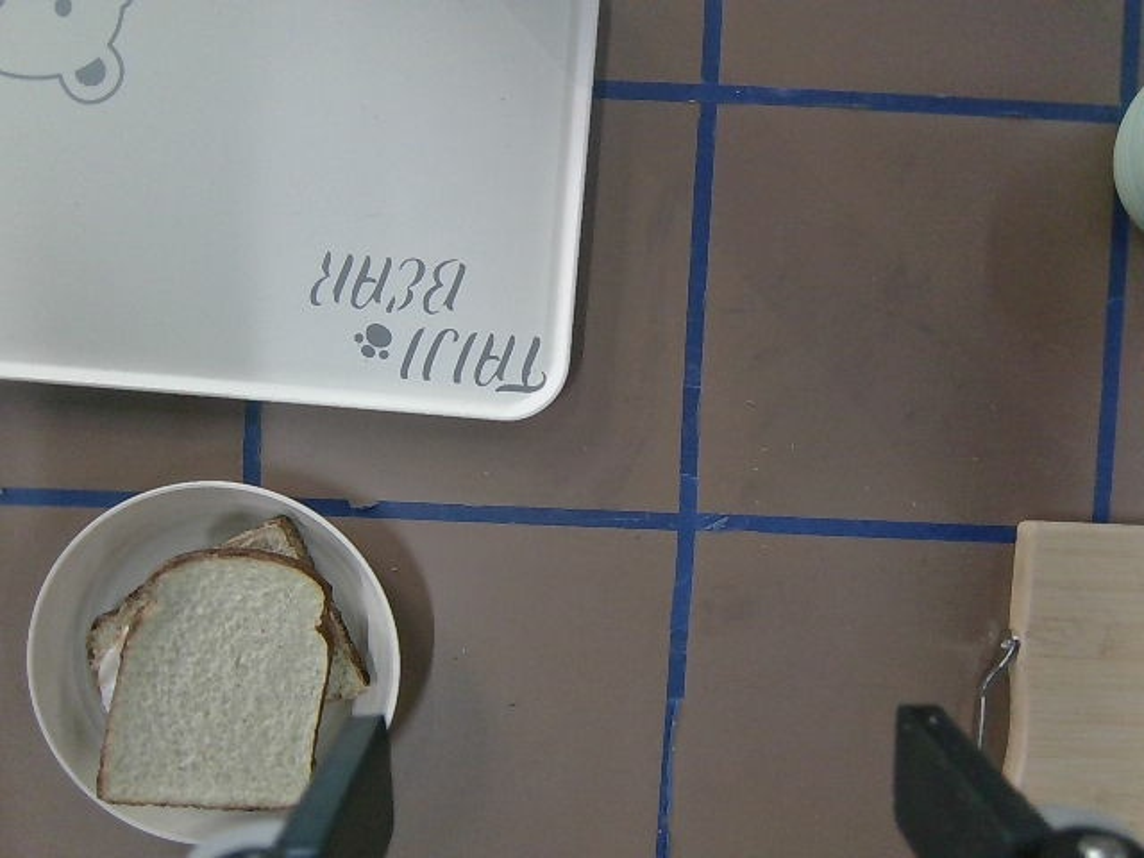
the bread at (x=224, y=671) physical width: 4.0 inches
